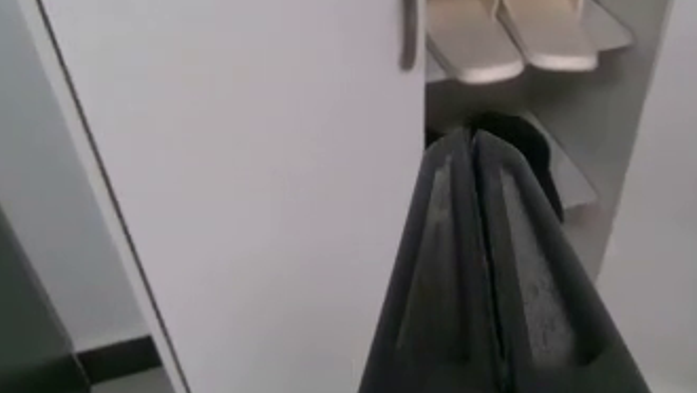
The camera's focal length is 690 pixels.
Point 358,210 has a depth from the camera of 54.1 cm.
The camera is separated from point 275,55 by 44.3 cm.
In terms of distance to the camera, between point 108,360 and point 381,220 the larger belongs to point 108,360.
